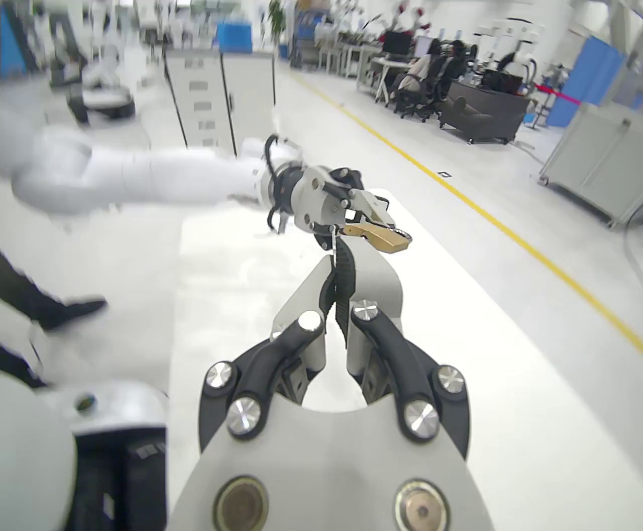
[request] the depth at pixel [559, 155]? Reply in plain English.
[reply] Roughly 247cm from the viewpoint.
[request] In terms of distance from the camera, by what margin does pixel [568, 89] exceed pixel [473, 108]? Reply in plain English.
[reply] Depth difference is 102cm.
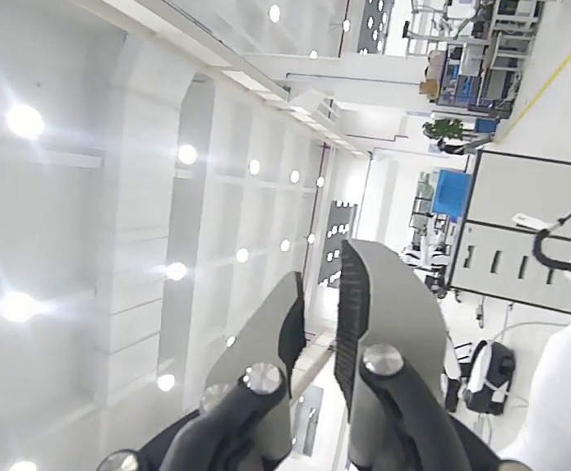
[request] the depth at pixel [145, 197]? Reply in plain English.
[reply] Roughly 409cm from the viewpoint.
[request] In terms of distance from the camera, by what margin does pixel [406, 14] exceed pixel [185, 225]? Reply in plain English.
[reply] Depth difference is 179cm.
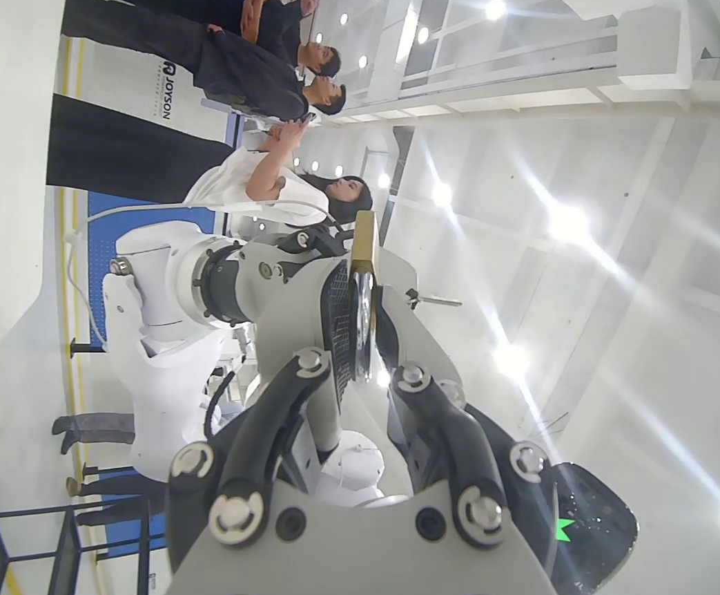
[request] the depth at pixel [59, 330]? Reply in plain English.
[reply] Roughly 269cm from the viewpoint.
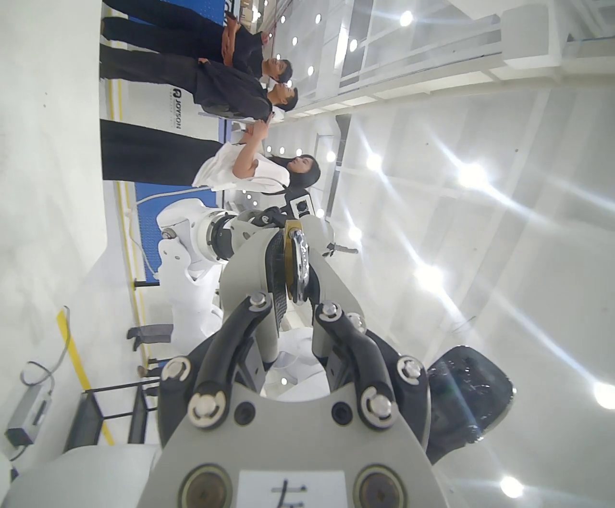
[request] the depth at pixel [230, 161]? Reply in plain English.
[reply] Roughly 123cm from the viewpoint.
